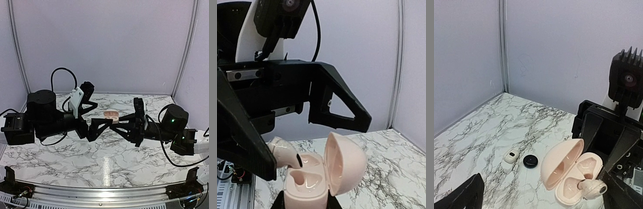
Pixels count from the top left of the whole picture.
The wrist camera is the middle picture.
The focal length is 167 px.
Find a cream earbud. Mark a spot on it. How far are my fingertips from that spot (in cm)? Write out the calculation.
Where the fingertips would meet: at (305, 197), depth ~ 9.4 cm
Cream earbud: at (283, 151), depth ~ 8.3 cm
Ahead = object depth - fingertip depth = 8.3 - 9.4 = -1.1 cm
Right of the fingertips ~ -1.1 cm
Down from the fingertips ~ -3.2 cm
Total distance = sqrt(ahead**2 + right**2 + down**2) = sqrt((-1.1)**2 + (-1.1)**2 + (-3.2)**2) = 3.6 cm
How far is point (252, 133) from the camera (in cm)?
8.0
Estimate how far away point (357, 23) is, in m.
0.674
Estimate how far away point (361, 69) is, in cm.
75.9
